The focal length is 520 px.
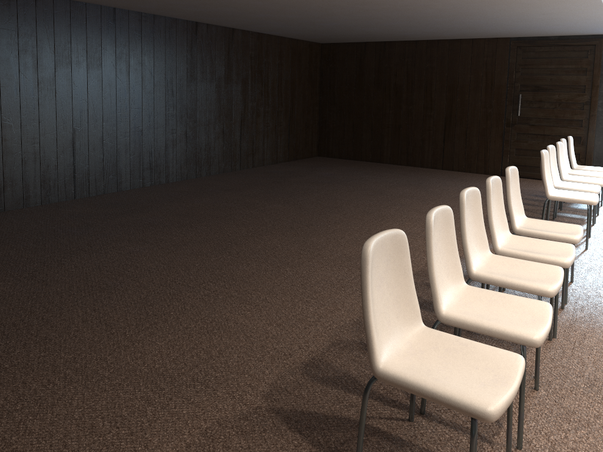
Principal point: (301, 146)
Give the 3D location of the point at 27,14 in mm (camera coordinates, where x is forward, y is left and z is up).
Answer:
(5842, 3103, 1494)

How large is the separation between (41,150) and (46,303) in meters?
3.20

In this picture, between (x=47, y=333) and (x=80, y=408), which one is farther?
(x=47, y=333)

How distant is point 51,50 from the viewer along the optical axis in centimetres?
611

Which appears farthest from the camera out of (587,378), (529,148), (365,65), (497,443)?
(365,65)

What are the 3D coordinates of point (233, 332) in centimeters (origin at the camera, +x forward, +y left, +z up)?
(308, 41, -111)

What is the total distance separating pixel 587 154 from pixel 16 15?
850 centimetres

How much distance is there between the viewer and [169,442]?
6.92 feet

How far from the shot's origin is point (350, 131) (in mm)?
10892

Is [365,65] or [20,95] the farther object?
[365,65]

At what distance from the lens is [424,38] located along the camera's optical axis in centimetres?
960

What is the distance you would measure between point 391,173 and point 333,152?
2128 mm

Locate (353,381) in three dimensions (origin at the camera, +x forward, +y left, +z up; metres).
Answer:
(2.59, -0.26, -1.18)

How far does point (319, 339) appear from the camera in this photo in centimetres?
301

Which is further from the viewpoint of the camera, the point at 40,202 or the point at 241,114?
the point at 241,114

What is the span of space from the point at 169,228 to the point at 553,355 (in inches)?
144

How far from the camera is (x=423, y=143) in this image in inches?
394

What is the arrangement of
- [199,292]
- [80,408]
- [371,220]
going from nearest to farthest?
1. [80,408]
2. [199,292]
3. [371,220]

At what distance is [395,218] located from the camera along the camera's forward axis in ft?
19.5

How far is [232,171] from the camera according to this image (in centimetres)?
902

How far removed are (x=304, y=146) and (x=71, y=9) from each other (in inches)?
224

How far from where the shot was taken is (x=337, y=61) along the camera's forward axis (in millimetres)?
10929

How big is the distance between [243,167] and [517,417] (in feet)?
23.8
